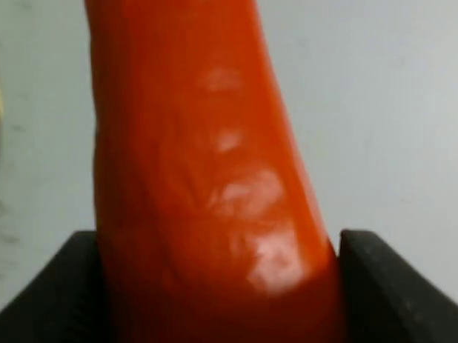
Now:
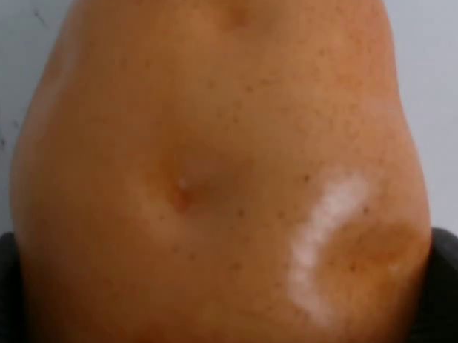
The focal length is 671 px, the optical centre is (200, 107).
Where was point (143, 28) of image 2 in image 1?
out of view
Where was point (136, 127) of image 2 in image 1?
out of view
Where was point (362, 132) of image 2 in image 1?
out of view
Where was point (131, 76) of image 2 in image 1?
out of view
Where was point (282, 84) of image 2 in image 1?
out of view
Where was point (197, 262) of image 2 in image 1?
out of view
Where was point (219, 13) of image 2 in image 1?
out of view
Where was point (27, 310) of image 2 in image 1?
on the gripper
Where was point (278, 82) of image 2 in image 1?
out of view
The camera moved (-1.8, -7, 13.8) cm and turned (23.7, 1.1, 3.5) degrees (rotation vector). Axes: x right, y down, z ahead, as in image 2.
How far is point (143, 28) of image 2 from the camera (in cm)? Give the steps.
In image 1: out of view, so can't triangulate
Estimated depth ≈ 8.7 cm
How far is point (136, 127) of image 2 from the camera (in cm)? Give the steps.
In image 1: out of view, so can't triangulate
Estimated depth ≈ 8.2 cm
